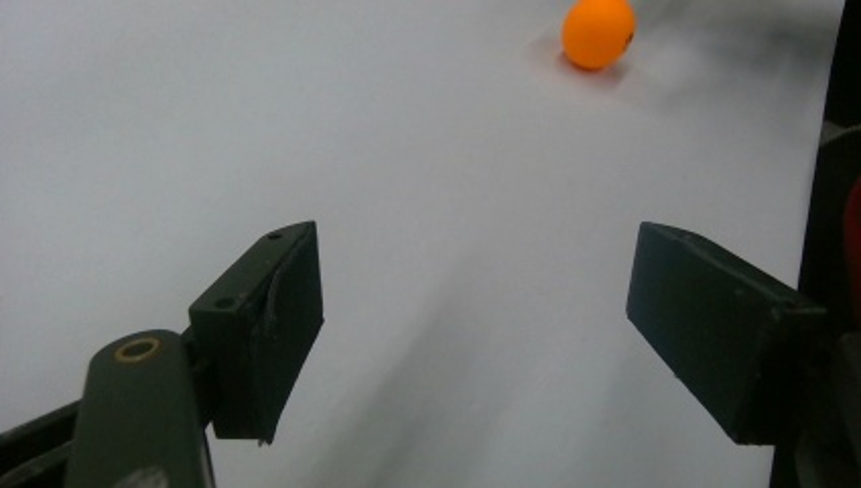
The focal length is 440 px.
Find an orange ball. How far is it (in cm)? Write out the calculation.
Location: (600, 25)
Opposite edges: (561, 34), (632, 34)
Apparent size = 632 - 561 = 71 px
True size ≈ 3.8 cm
Distance from the camera = focal length × true size / apparent size = 440 × 3.8 / 71 = 23.5 cm
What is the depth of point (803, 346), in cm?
6.5
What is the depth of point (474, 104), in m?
0.24
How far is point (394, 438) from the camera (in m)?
0.14
